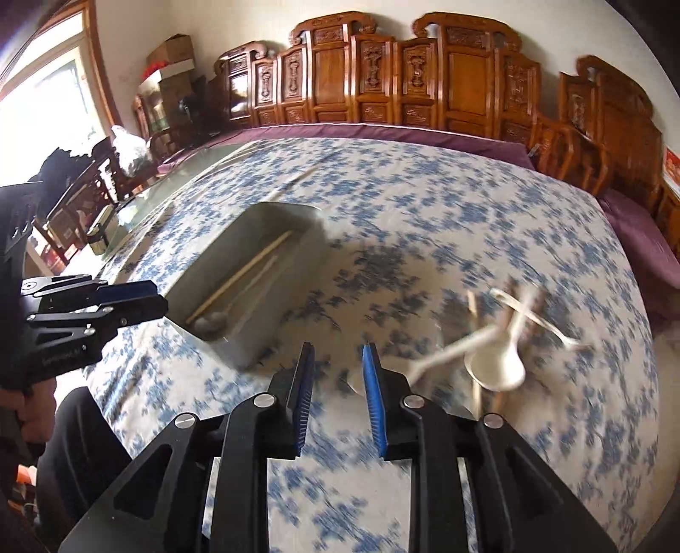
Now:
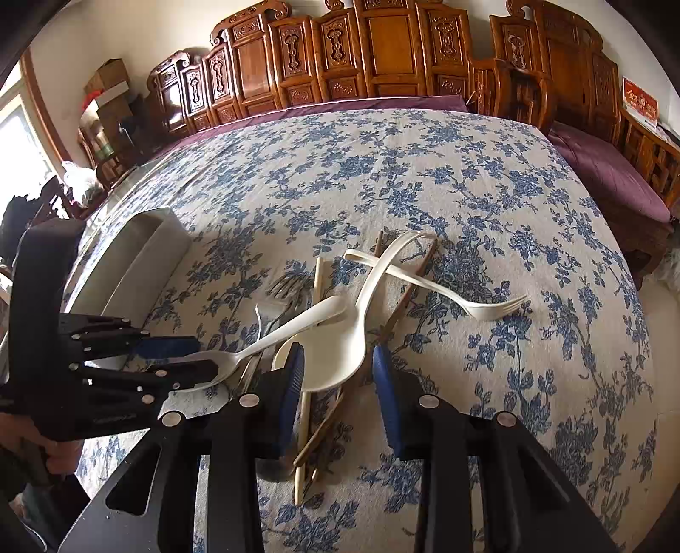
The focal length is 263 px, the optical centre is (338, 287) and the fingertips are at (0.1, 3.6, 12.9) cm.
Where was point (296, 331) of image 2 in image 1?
[475, 348]
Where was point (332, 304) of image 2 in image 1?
[497, 330]
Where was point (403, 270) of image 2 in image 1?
[532, 312]
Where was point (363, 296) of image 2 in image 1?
[515, 327]
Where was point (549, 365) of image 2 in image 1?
[603, 385]
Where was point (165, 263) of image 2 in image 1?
[311, 264]
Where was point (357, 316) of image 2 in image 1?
[508, 342]
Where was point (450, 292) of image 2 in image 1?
[558, 331]
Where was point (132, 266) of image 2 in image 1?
[280, 262]
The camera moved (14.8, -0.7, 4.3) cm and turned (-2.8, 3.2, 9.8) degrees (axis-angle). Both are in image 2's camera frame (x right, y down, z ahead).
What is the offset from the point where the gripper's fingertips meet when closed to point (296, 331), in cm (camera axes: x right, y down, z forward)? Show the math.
Same point in image 1: (475, 348)
Lens distortion: too large to triangulate
Depth by eye ≈ 17.9 cm
Right of the camera = (x − centre x) × depth ÷ focal length = (296 − 338) × 17.9 ÷ 263 = -2.9 cm
Down from the camera = (y − centre y) × depth ÷ focal length = (331 − 287) × 17.9 ÷ 263 = 3.0 cm
Offset = (right, down, depth) − fingertips = (-2.9, 3.0, 17.9) − (0.1, 3.6, 12.9) = (-3.0, -0.6, 5.0) cm
If I closed now, would that point be between the fingertips? no
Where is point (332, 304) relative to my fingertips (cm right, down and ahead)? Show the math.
Same point in image 1: (497, 330)
Lens distortion: too large to triangulate
Depth by eye ≈ 18.1 cm
Right of the camera = (x − centre x) × depth ÷ focal length = (332 − 338) × 18.1 ÷ 263 = -0.4 cm
Down from the camera = (y − centre y) × depth ÷ focal length = (304 − 287) × 18.1 ÷ 263 = 1.2 cm
Offset = (right, down, depth) − fingertips = (-0.4, 1.2, 18.1) − (0.1, 3.6, 12.9) = (-0.5, -2.4, 5.2) cm
If I closed now, would that point be between the fingertips? no
